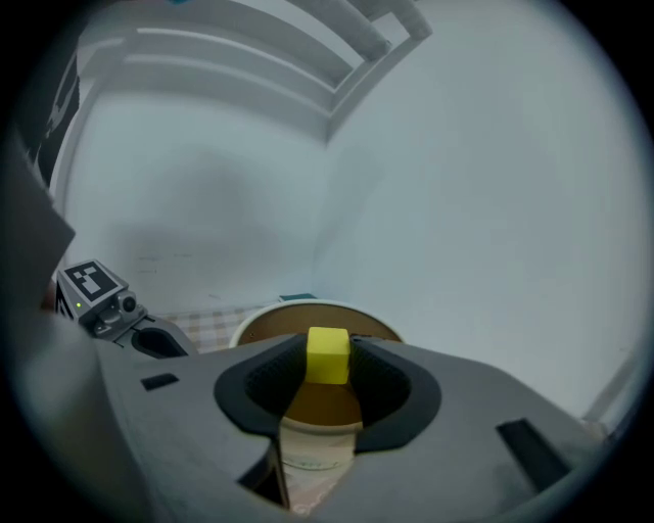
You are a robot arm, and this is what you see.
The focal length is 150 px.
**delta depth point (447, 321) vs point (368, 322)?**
about 9.6 centimeters

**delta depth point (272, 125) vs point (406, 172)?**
about 9.8 centimeters

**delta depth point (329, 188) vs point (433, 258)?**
about 27.2 centimeters

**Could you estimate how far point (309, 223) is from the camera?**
about 63.4 centimeters

